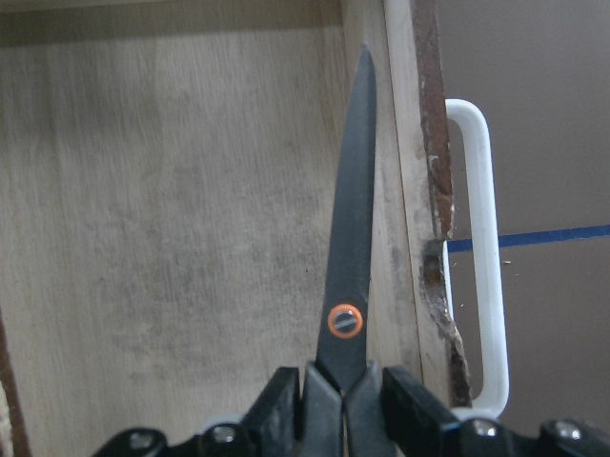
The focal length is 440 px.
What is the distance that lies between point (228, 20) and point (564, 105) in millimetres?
291

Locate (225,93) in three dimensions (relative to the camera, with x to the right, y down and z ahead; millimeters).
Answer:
(-42, -71, 229)

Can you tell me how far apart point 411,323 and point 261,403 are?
110mm

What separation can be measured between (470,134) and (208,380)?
18.6 cm

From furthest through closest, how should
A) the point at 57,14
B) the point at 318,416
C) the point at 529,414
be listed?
the point at 529,414, the point at 57,14, the point at 318,416

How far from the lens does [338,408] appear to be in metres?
0.14

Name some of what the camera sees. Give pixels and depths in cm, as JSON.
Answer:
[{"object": "scissors", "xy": [353, 209], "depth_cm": 13.7}]

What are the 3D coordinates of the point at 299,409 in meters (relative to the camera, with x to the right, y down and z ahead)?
(-0.002, 0.055, 0.135)

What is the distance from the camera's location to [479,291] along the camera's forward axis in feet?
0.76

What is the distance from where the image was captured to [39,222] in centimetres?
22.1

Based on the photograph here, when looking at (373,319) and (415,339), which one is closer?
(415,339)

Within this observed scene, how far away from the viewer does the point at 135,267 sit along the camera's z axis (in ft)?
0.75

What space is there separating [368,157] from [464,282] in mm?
272

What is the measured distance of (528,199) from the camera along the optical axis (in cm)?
37.2

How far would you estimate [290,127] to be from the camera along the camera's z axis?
0.23 m

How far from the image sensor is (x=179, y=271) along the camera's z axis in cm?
23.1

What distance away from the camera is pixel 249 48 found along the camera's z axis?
22.8 centimetres

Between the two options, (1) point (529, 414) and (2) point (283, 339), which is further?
(1) point (529, 414)
